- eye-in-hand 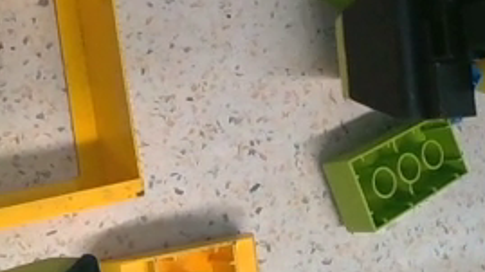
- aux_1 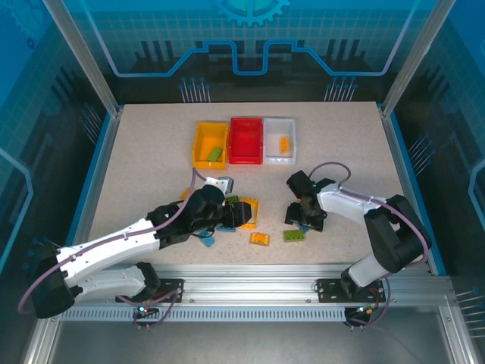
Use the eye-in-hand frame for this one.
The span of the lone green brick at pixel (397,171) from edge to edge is 3 centimetres.
